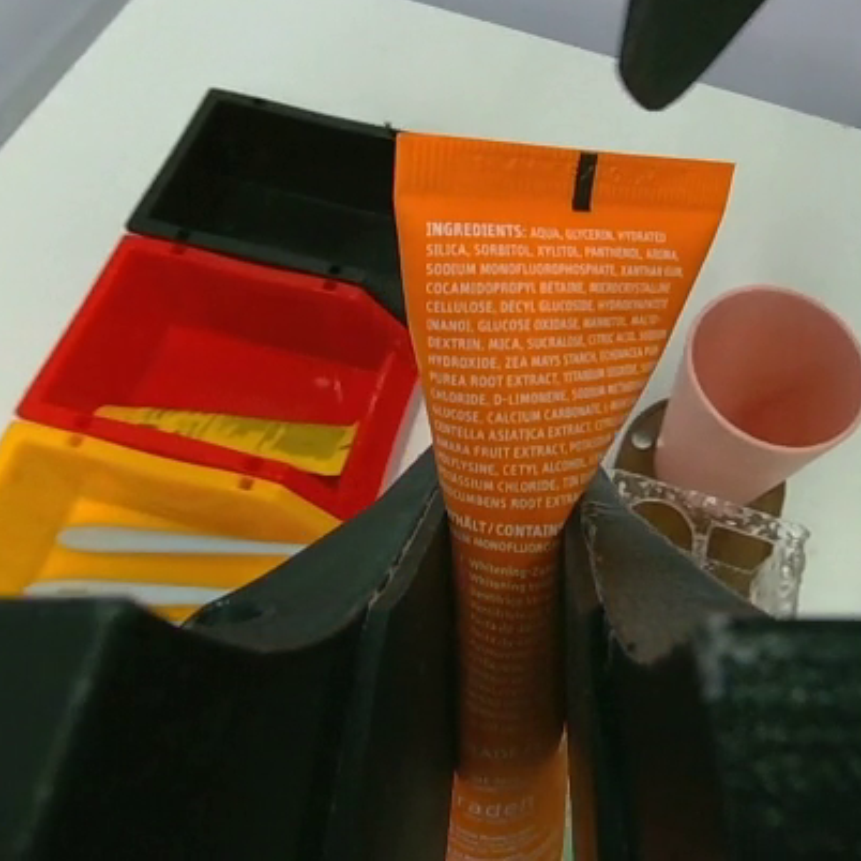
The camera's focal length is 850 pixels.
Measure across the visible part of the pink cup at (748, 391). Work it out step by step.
True size ≈ 8.3 cm
Edges: (680, 371), (858, 425)
Size in the image = √((858 - 680)² + (425 - 371)²) = 186 px
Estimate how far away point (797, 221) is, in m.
0.639
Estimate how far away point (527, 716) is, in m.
0.114
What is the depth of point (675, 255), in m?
0.105
